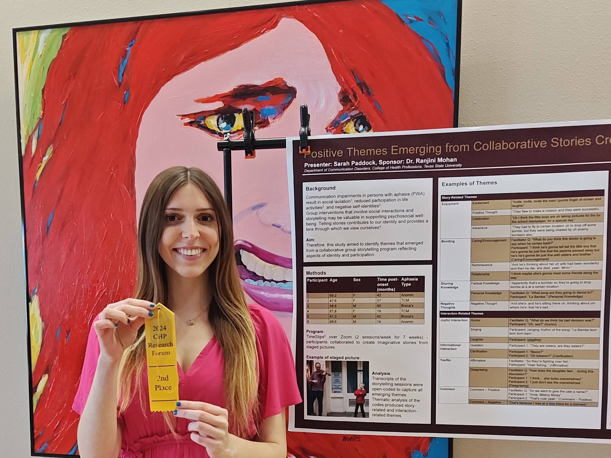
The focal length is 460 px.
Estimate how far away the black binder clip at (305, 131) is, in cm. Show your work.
Edges: (304, 104), (304, 154)
True span: about 11.6 cm
Span in pixels = 154 - 104 = 50 px
Distance from the camera = focal length * true span / span in pixels = 460 * 11.6 / 50 = 106.7 cm
